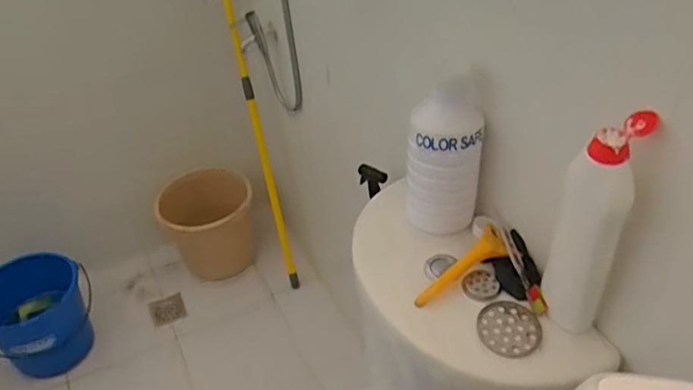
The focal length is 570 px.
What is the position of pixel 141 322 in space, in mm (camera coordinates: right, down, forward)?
(-608, 377, 1693)

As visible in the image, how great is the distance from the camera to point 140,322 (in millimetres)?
1687

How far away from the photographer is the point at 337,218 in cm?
177.7

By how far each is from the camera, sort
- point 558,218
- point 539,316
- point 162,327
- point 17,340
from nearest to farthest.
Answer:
point 558,218 < point 539,316 < point 17,340 < point 162,327

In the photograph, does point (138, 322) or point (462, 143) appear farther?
point (138, 322)

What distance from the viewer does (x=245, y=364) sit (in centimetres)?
163.6

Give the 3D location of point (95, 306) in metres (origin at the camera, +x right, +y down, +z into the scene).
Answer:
(-0.724, 0.321, 1.650)

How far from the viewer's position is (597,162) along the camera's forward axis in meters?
0.509

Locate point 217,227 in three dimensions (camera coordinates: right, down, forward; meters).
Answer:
(-0.375, 0.094, 1.668)

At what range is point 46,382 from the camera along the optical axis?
1.546 meters

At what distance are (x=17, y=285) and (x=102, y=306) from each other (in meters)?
0.250

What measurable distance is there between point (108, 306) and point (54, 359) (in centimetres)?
21.1

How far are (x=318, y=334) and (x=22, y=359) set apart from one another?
790 mm

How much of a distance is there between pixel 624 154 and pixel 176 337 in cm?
143.8

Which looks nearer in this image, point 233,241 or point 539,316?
point 539,316

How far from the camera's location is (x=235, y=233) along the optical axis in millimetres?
1697

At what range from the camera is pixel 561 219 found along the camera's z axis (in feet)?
1.945

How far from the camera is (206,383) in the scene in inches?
64.25

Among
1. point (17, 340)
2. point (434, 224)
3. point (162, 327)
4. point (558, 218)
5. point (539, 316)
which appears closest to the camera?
point (558, 218)

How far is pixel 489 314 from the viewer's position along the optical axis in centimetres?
67.2

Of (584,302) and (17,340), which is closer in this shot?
(584,302)

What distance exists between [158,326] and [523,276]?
4.203 feet

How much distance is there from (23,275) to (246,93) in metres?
0.779
